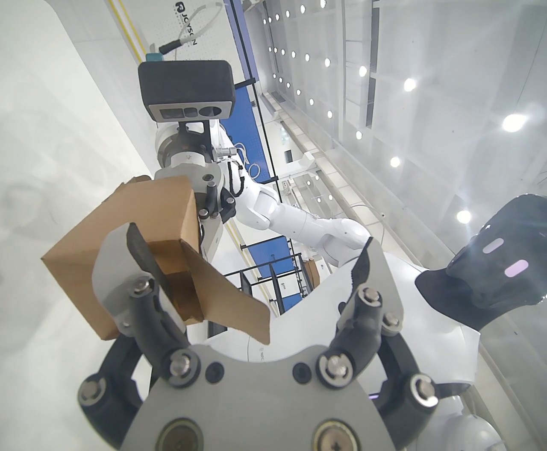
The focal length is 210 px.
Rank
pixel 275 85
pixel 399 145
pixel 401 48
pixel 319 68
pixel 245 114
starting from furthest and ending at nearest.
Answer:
pixel 275 85 > pixel 319 68 > pixel 399 145 > pixel 401 48 > pixel 245 114

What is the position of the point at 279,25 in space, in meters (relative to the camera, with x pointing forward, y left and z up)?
(5.633, -0.525, 5.954)

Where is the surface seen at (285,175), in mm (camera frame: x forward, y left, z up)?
(6341, -754, 1665)

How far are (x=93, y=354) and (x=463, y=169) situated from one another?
4.779 m

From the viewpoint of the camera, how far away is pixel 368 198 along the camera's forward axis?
5.402 m

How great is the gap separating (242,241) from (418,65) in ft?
14.362

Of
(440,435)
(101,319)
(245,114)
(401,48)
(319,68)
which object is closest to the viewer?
(101,319)

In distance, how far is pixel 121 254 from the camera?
8.6 cm

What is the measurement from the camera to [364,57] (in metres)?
4.032

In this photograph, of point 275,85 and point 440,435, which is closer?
point 440,435

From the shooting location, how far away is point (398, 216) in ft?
15.399

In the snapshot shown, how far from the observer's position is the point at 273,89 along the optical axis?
22.349 feet

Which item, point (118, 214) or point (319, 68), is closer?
point (118, 214)

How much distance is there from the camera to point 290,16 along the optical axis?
5349mm

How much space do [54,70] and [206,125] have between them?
37.1 centimetres

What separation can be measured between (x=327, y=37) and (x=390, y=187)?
3.893 m

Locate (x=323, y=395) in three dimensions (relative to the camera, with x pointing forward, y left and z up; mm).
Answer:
(50, -16, -43)

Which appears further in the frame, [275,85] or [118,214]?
[275,85]

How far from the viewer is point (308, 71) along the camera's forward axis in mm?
5740

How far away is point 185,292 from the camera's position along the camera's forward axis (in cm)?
13.8

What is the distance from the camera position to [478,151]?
2891 mm

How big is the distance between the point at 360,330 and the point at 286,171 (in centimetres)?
659.2

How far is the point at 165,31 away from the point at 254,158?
1723 millimetres
